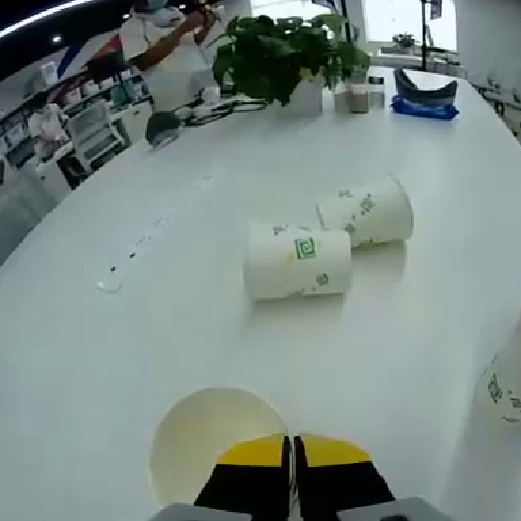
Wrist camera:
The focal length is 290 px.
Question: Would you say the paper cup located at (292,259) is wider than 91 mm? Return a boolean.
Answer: False

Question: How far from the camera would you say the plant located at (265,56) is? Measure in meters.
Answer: I'd say 0.451 m.

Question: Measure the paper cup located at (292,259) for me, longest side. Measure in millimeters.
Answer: 82 mm, roughly.

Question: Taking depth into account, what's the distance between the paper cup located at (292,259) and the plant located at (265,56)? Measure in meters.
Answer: Looks like 0.542 m.

